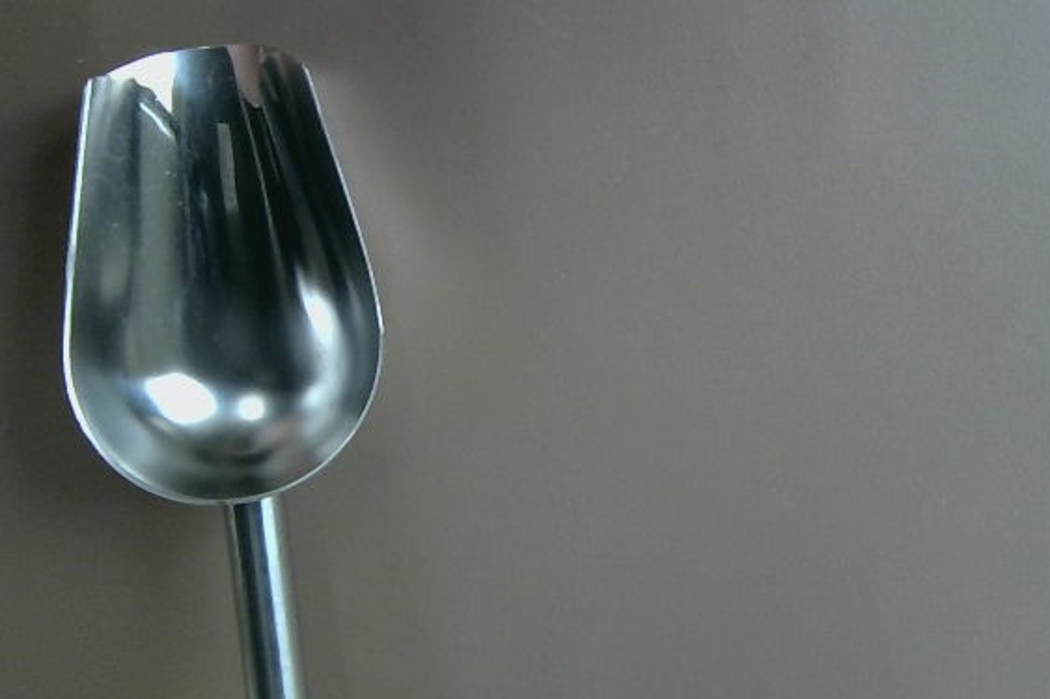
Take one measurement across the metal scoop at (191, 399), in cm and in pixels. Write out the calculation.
Physical size ≈ 9.0 cm
Opposite edges: (68, 394), (368, 407)
Apparent size = √((368 - 68)² + (407 - 394)²) = 300 px
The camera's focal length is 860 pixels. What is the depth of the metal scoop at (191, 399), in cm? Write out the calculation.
Distance from the camera = focal length × physical size / apparent size = 860 × 9.0 / 300 = 25.8 cm
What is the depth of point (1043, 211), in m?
0.319
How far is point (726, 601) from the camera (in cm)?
33.7
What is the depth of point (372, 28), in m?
0.292
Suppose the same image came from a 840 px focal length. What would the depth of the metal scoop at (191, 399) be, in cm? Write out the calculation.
Distance from the camera = focal length × physical size / apparent size = 840 × 9.0 / 300 = 25.2 cm
